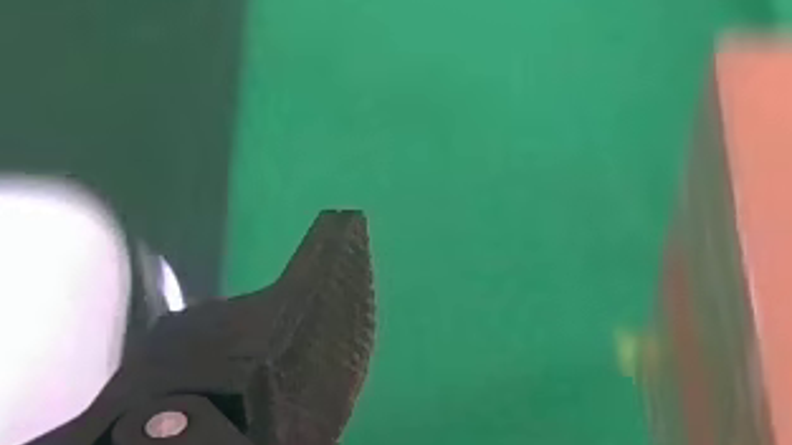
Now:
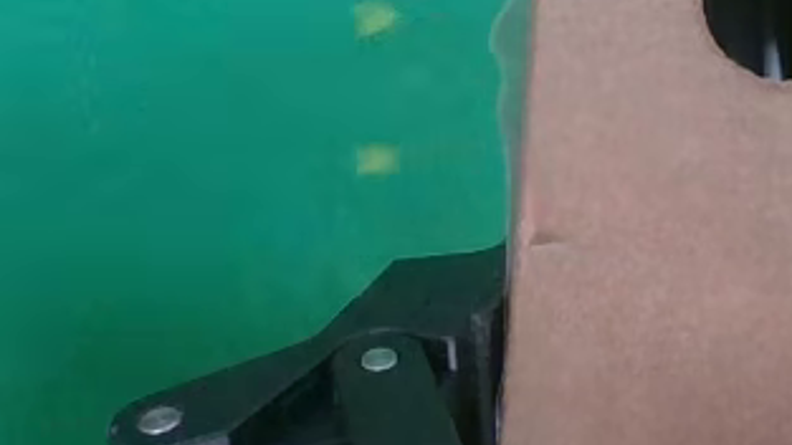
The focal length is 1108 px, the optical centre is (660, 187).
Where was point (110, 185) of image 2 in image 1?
out of view
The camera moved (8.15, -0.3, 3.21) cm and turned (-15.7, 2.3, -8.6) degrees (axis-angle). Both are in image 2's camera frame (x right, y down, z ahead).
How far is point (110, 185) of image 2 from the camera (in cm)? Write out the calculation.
Same point in image 1: out of view, so can't triangulate
Depth ~ 43.3 cm
